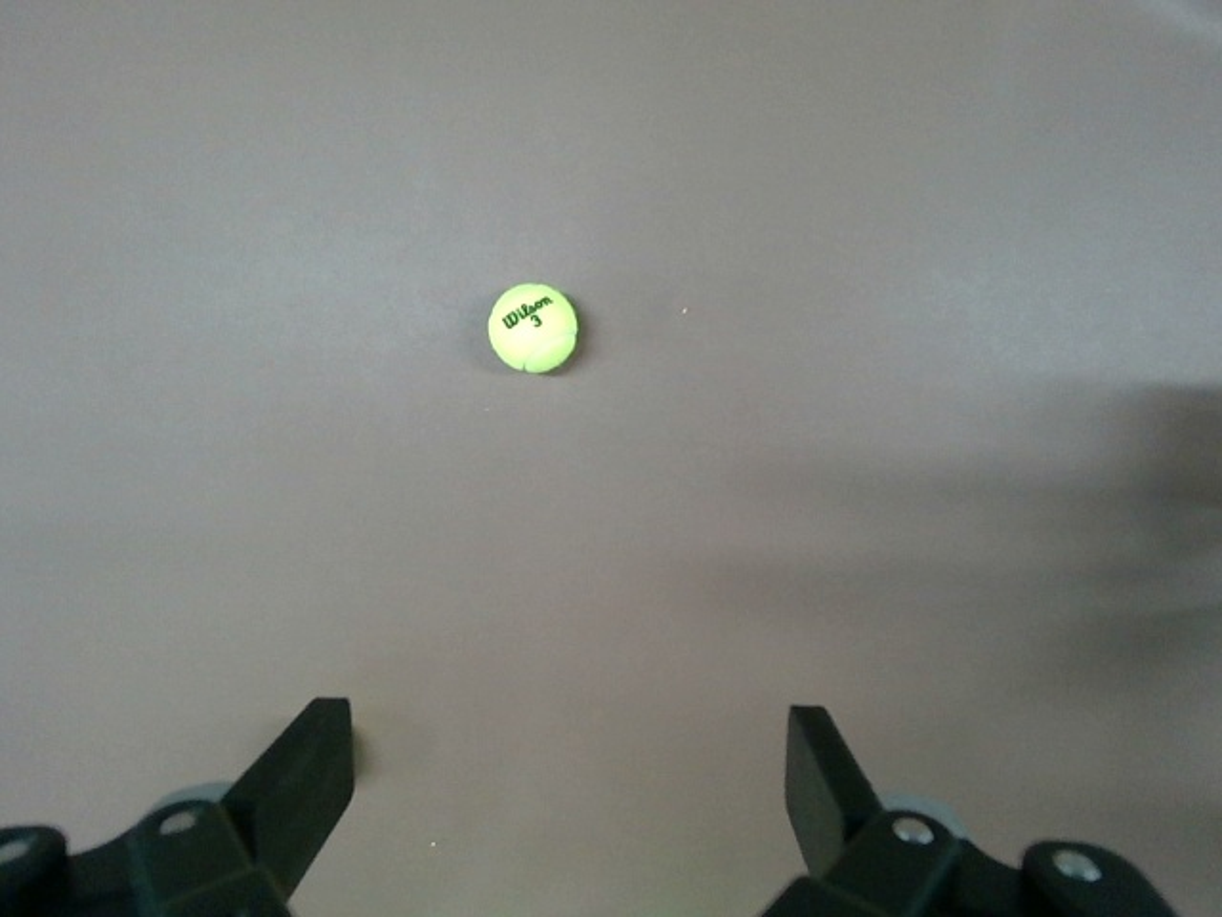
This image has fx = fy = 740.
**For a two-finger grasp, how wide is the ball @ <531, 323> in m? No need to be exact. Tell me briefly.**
The real-world width of the ball @ <531, 323> is close to 0.07m.

